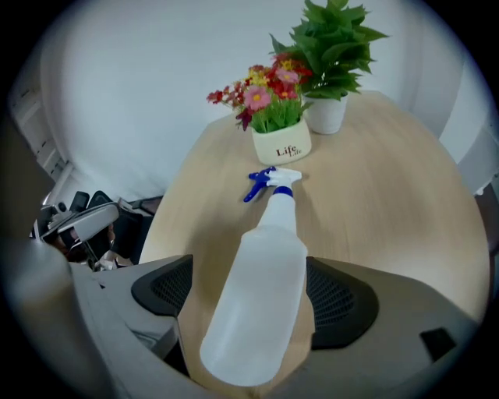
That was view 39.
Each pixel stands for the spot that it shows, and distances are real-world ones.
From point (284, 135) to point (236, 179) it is 6.0 inches.
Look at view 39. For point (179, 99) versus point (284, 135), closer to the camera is point (284, 135).
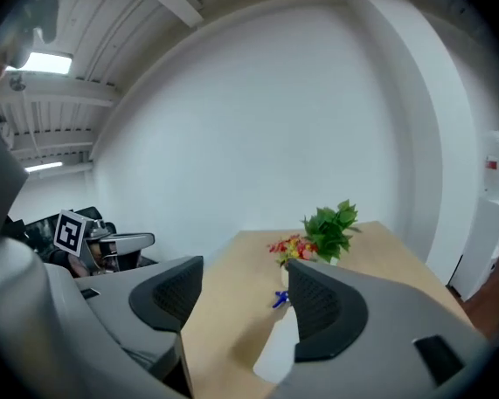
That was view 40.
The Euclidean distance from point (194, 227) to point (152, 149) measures 46.9 inches.
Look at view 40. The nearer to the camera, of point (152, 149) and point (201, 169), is point (201, 169).
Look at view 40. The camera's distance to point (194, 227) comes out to 52.8 inches.
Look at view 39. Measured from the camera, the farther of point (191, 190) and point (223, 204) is point (191, 190).
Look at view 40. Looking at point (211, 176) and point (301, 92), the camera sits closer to point (301, 92).
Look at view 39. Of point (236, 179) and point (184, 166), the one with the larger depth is point (184, 166).
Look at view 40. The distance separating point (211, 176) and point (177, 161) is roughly 20.0 inches.
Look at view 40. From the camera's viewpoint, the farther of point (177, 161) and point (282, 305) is point (177, 161).
